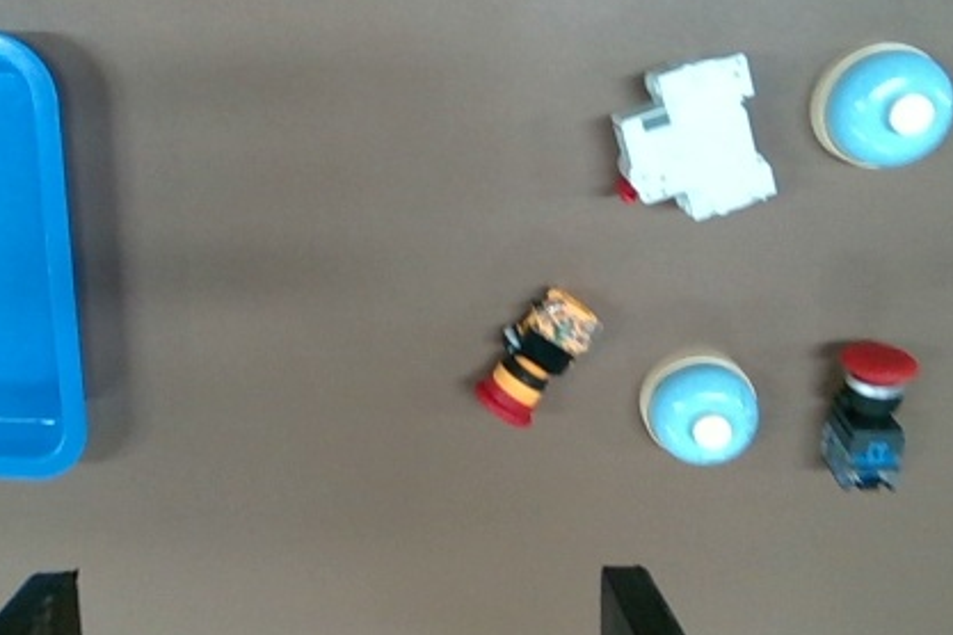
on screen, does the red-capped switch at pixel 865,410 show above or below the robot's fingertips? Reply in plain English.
In the image, the red-capped switch at pixel 865,410 is above the robot's fingertips.
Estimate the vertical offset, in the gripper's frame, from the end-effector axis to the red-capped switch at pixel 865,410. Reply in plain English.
Move 5.7 centimeters down.
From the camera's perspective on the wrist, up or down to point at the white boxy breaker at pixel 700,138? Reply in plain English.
Should be up.
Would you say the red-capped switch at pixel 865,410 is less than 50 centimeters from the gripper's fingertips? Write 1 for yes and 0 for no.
1
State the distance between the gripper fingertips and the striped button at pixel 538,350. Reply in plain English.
Looks like 33.7 centimeters.
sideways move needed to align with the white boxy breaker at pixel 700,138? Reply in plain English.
From here, 16.5 centimeters to the right.
